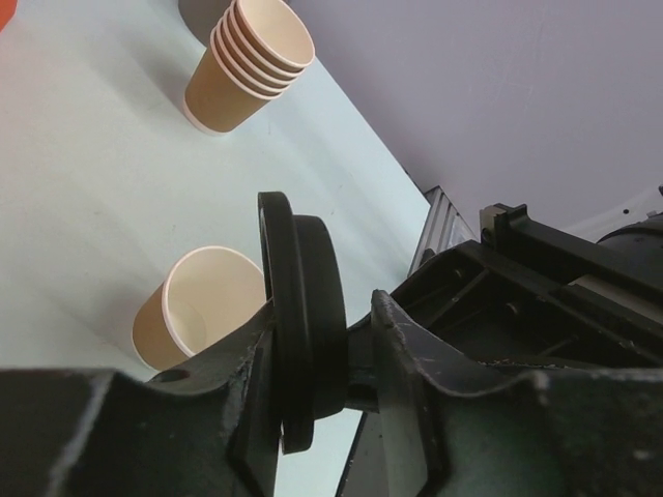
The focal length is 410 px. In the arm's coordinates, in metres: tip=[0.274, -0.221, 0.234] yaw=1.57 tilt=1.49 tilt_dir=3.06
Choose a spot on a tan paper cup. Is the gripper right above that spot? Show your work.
Tan paper cup: at (212, 290)
Where the gripper would land: (119, 405)
Offset right in the picture ≈ 0.037 m
Offset up in the picture ≈ 0.090 m
Picture right, in the arm's axes = (cos(yaw), sin(yaw)) = (cos(1.57), sin(1.57)) = (0.001, 1.000)
Picture up, in the arm's axes = (-sin(yaw), cos(yaw)) = (-1.000, 0.001)
Move = offset right × picture right + offset up × picture up = 0.037 × (0.001, 1.000) + 0.090 × (-1.000, 0.001) = (-0.090, 0.037) m
Target = tip + move = (0.274, -0.221) + (-0.090, 0.037) = (0.184, -0.184) m
Distance to move = √((-0.090)² + 0.037²) = 0.097 m
Lined up (within 0.02 m)? 0.097 ≥ 0.02, so no
